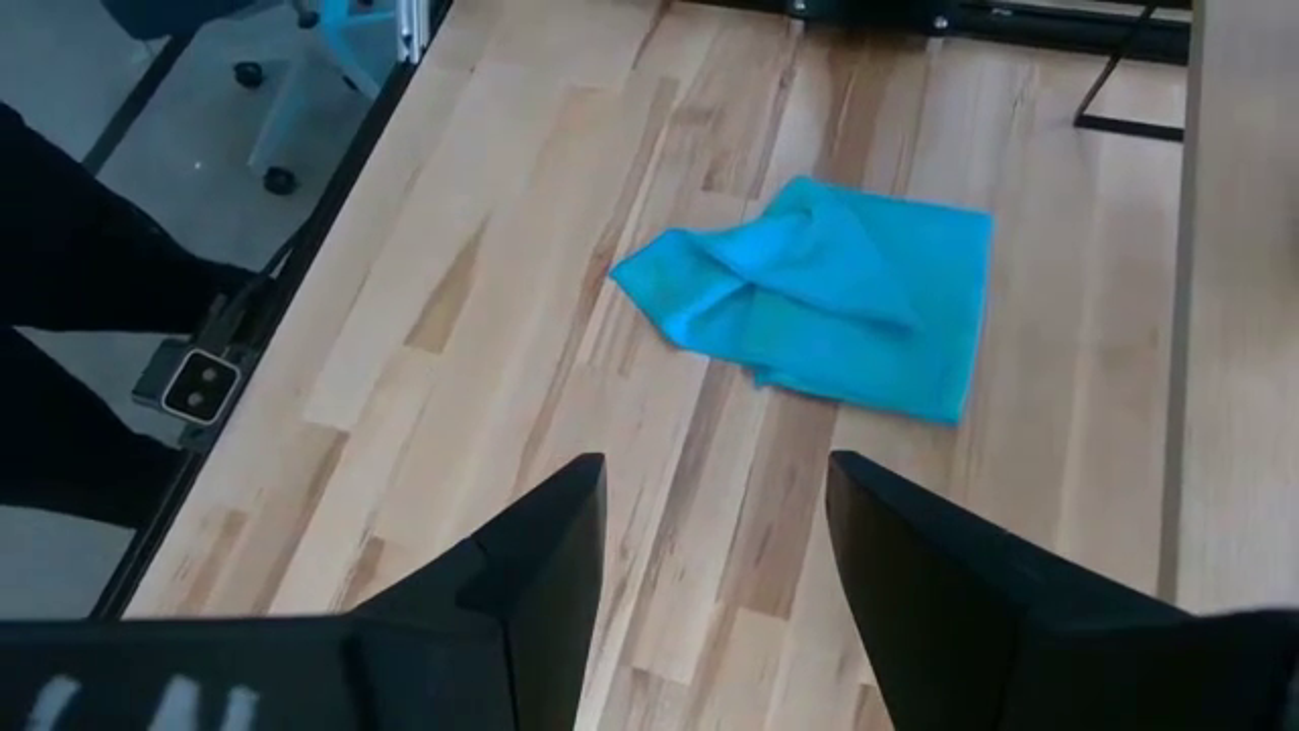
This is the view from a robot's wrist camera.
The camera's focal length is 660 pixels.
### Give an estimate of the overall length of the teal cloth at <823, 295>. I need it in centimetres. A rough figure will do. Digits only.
23

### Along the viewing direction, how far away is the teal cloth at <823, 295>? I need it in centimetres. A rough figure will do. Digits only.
42

